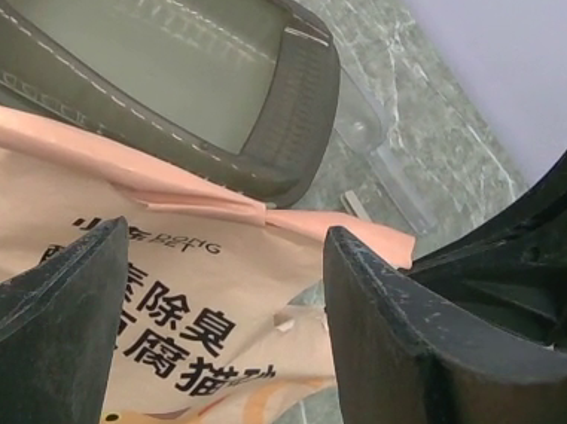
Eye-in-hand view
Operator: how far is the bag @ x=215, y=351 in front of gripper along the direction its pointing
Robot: 34 mm
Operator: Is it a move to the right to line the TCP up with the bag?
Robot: no
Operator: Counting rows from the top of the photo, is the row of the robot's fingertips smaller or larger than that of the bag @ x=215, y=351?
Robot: smaller
